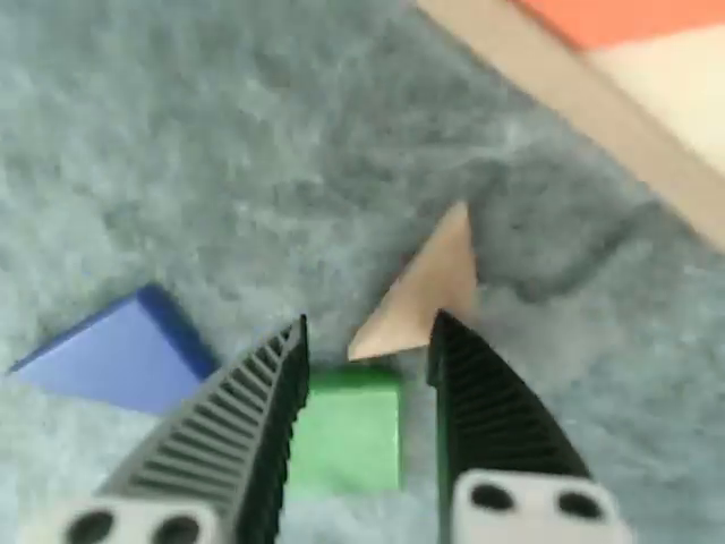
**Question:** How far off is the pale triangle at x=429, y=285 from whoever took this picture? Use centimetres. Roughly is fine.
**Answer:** Seen from the camera, the pale triangle at x=429, y=285 lies at a depth of 12 centimetres.

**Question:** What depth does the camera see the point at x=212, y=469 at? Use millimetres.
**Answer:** In camera coordinates, the point at x=212, y=469 has a depth of 82 millimetres.

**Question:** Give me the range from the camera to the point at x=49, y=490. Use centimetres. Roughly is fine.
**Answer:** From the lens, the point at x=49, y=490 is about 16 centimetres away.

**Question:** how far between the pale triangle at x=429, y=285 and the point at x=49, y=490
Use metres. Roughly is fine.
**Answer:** The actual distance between the pale triangle at x=429, y=285 and the point at x=49, y=490 is close to 0.14 metres.

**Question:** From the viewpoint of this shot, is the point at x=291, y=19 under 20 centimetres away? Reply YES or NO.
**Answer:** YES.

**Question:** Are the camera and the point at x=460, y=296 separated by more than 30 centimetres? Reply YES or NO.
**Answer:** NO.

